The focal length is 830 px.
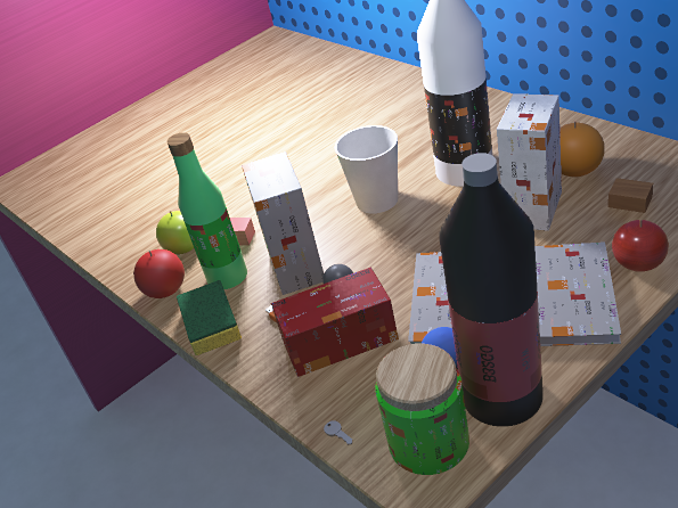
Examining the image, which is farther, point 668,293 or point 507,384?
point 668,293

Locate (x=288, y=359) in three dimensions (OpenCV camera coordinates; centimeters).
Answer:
(-6.2, 13.1, 103.4)

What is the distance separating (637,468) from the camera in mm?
1548

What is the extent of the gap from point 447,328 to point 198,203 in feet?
1.19

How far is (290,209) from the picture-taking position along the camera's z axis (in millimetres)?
1053

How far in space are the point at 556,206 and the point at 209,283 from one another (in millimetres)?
498

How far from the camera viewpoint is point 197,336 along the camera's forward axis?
1052 mm

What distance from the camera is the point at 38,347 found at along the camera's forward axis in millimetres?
2135

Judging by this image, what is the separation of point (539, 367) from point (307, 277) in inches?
14.40

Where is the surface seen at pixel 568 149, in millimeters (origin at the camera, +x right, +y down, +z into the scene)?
(320, -146, 1169)

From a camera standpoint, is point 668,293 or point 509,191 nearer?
point 668,293

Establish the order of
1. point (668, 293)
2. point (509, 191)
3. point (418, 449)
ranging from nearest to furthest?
point (418, 449) → point (668, 293) → point (509, 191)

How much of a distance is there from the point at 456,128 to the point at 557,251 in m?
0.24

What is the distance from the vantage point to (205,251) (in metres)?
1.12

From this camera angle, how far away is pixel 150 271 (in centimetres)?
113.3

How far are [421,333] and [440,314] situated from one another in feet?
0.12

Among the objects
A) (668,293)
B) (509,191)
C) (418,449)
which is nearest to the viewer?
(418,449)

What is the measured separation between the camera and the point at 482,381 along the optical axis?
859mm

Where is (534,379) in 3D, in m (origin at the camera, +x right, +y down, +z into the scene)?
(0.204, 0.131, 0.870)

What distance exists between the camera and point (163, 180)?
4.677 ft

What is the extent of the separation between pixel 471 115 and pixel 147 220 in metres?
0.54

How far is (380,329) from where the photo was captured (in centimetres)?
100.5
